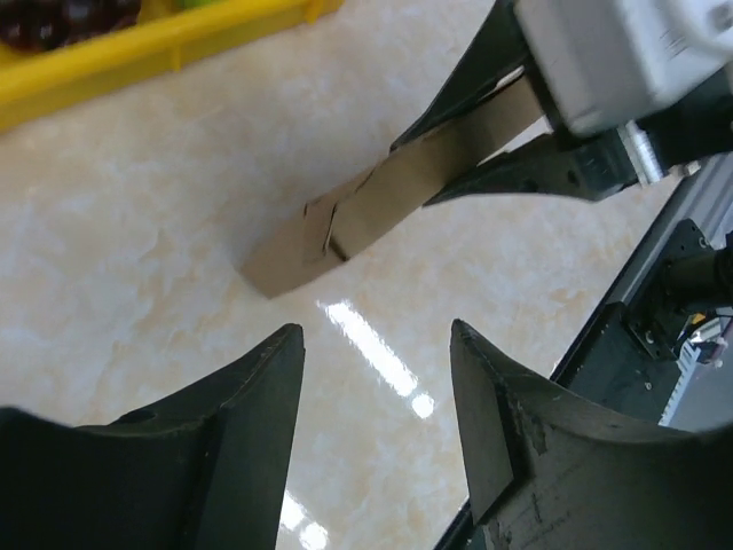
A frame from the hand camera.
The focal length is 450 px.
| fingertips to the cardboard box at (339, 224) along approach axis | 6.4 cm. |
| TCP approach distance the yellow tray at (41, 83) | 15.1 cm. |
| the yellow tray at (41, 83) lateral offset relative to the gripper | Left: 18.2 cm. |
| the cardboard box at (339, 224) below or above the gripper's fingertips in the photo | Above. |
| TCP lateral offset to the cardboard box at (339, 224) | Left: 1.6 cm. |
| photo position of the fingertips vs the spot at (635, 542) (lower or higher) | Higher. |
